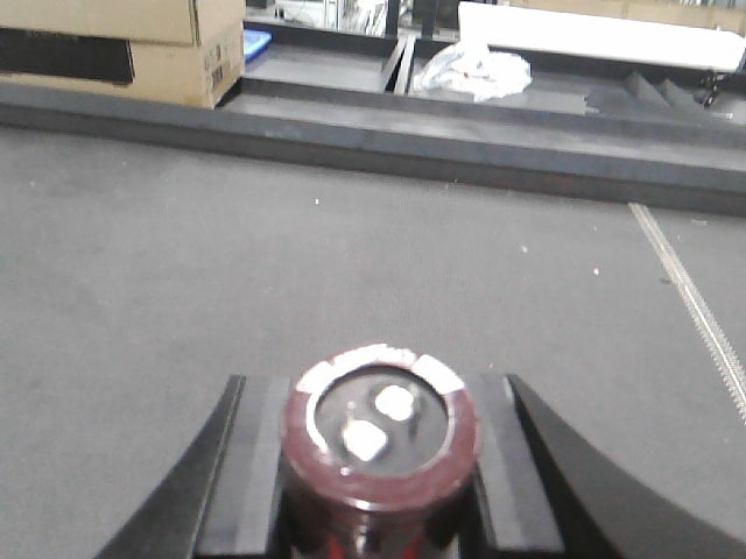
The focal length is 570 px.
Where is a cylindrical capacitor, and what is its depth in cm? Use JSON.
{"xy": [379, 425], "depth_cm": 8.6}
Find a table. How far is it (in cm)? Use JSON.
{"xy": [175, 267], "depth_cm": 69.1}
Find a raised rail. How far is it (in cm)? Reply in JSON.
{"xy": [466, 144], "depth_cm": 88.3}
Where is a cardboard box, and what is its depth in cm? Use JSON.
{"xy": [117, 52], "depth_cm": 88.9}
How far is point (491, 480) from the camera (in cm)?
8.4
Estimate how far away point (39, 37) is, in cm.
88.4
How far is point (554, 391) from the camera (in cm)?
57.3
